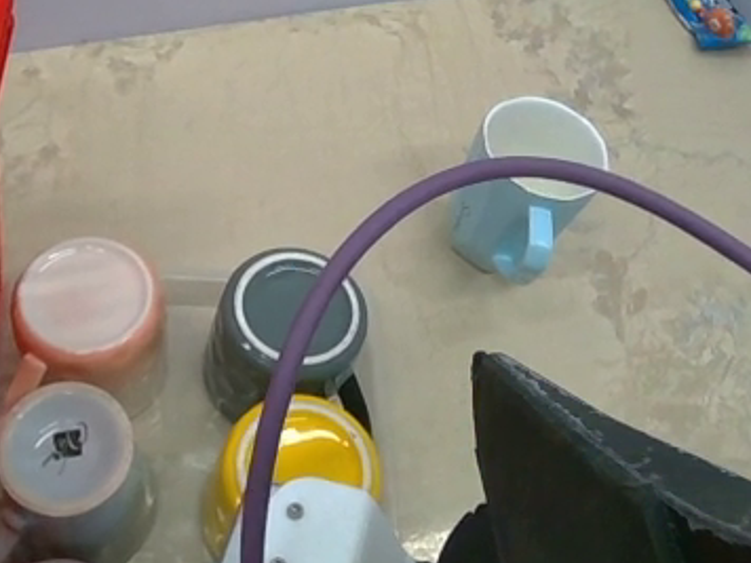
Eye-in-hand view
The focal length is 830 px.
Horizontally speaking, is the blue-grey mug near x=507, y=226 between the yellow mug near x=325, y=443 and the right edge of the image?
(A) yes
(B) no
-> A
If someone said the camera shows the blue-grey mug near x=507, y=226 on the gripper's left, would you agree or disagree?
(A) agree
(B) disagree
-> B
